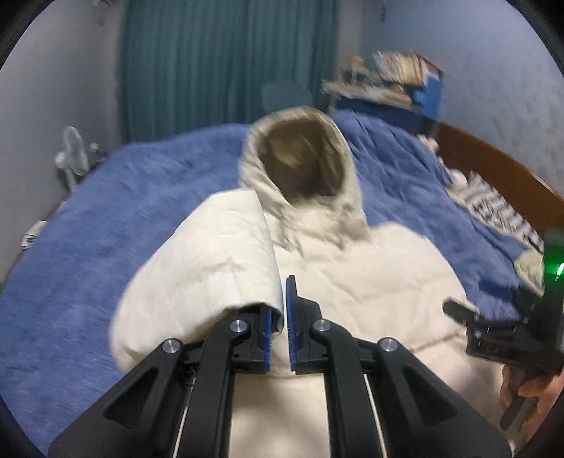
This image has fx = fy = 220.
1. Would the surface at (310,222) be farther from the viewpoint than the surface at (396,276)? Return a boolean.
True
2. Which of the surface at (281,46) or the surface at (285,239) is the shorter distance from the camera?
The surface at (285,239).
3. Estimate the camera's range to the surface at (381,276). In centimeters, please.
32.3 centimeters.
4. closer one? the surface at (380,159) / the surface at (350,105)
The surface at (380,159).
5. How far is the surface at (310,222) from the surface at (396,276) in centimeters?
18.6 centimeters.
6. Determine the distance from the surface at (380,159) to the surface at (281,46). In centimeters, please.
177.3 centimeters.
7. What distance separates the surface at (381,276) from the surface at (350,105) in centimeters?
155.7 centimeters.
